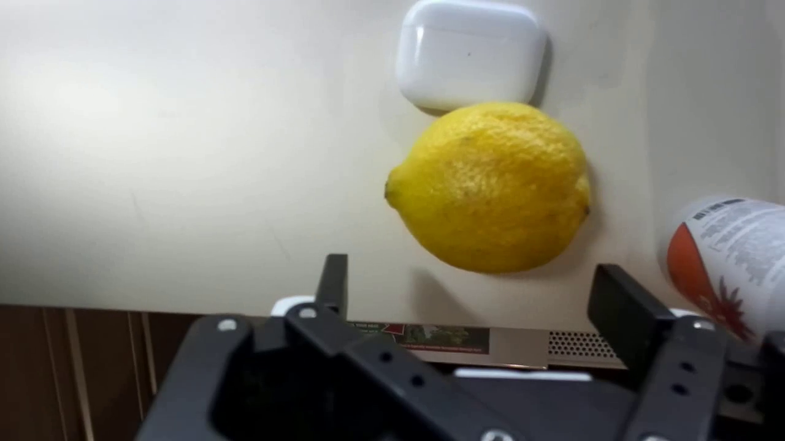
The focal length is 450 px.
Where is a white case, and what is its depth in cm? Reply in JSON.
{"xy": [469, 59], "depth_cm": 18.5}
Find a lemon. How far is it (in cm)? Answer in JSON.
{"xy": [490, 190], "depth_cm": 15.3}
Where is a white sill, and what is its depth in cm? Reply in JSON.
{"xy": [184, 202], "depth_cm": 23.2}
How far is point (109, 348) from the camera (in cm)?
70.9
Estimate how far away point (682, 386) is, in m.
0.086
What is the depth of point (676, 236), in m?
0.196
